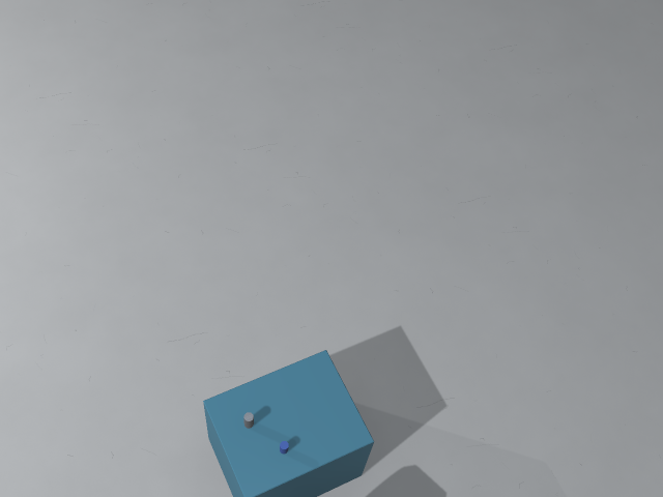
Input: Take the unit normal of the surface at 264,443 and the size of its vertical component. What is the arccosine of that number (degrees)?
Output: 0
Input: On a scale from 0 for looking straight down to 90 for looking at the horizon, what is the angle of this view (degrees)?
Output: 32
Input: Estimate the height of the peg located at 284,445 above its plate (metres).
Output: 0.009
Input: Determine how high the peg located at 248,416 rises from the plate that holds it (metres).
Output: 0.013
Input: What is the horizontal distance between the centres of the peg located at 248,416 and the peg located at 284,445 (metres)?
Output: 0.028
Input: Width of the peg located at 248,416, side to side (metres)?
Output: 0.006
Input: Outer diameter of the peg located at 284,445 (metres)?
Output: 0.005
